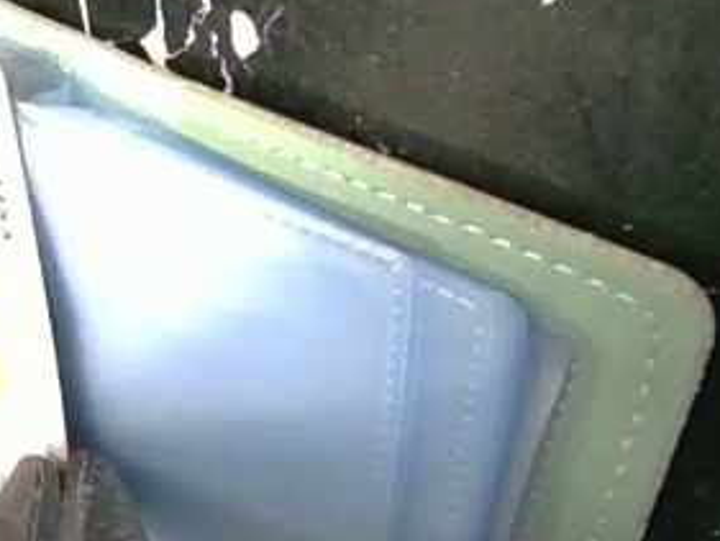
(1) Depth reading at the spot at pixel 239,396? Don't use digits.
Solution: Twelve centimetres.
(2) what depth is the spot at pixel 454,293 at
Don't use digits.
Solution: Ten centimetres.
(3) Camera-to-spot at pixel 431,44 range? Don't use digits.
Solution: Ten centimetres.
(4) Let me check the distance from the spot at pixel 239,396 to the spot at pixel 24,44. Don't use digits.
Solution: Five centimetres.
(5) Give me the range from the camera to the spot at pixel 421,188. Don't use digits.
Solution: Eleven centimetres.
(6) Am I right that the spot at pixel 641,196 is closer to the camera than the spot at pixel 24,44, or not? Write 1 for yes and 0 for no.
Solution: 1
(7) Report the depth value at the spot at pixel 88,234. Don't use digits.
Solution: Thirteen centimetres.
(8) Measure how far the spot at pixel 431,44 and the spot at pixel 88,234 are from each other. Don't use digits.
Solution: Five centimetres.
